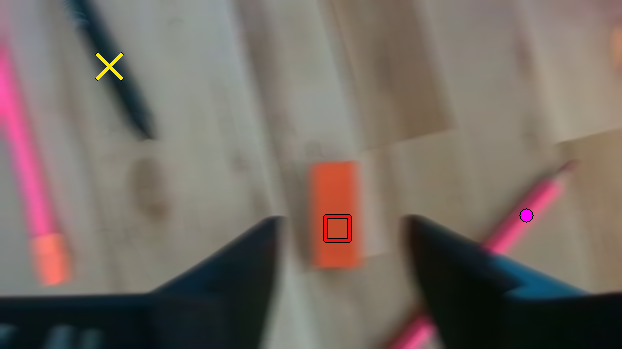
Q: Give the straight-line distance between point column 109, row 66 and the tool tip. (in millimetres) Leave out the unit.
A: 140
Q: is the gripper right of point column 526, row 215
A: Nope.
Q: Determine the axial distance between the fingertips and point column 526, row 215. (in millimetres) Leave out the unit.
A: 31
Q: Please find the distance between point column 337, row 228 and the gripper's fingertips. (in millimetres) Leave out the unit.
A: 42
